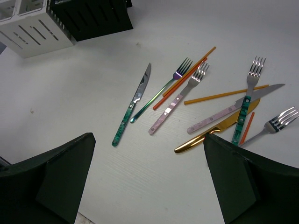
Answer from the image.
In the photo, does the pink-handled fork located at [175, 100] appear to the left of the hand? No
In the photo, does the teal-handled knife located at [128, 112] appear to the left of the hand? Yes
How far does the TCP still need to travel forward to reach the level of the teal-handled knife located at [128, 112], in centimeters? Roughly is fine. 20 centimeters
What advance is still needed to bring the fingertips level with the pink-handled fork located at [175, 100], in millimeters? 214 millimeters
